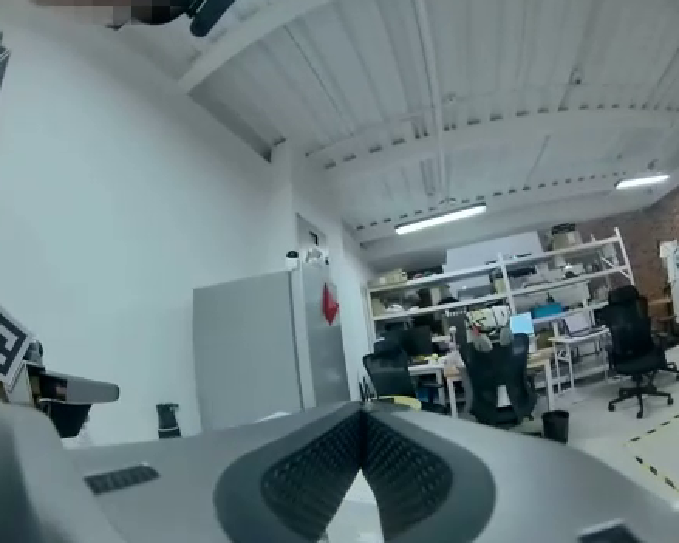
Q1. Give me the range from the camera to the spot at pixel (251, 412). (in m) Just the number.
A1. 0.79

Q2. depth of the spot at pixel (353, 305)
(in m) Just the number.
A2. 3.03

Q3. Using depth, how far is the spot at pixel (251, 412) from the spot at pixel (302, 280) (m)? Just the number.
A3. 0.55

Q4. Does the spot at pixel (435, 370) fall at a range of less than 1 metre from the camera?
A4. no

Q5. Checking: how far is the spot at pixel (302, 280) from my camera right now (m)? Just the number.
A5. 0.85

